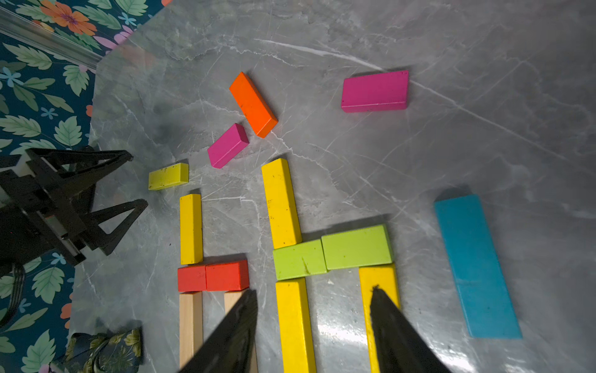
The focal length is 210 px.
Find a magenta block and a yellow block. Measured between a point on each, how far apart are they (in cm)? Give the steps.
Magenta block: at (377, 92), depth ≈ 19.4 cm
Yellow block: at (290, 289), depth ≈ 21.4 cm
Difference in the image plane ≈ 19.8 cm
Depth difference = 21.4 - 19.4 = 2.0 cm
Distance = √(difference in the image plane² + depth difference²) = √(19.8² + 2.0²) = 19.9 cm
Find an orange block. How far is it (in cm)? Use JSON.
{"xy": [261, 119], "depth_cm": 25.6}
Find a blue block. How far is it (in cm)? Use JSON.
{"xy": [485, 299], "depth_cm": 14.4}
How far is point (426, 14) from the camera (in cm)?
19.4
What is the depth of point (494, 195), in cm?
15.8
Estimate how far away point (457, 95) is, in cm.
17.6
